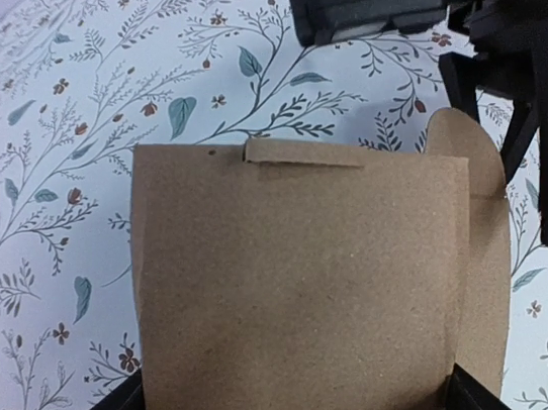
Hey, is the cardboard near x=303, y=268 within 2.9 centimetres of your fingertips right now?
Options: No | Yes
No
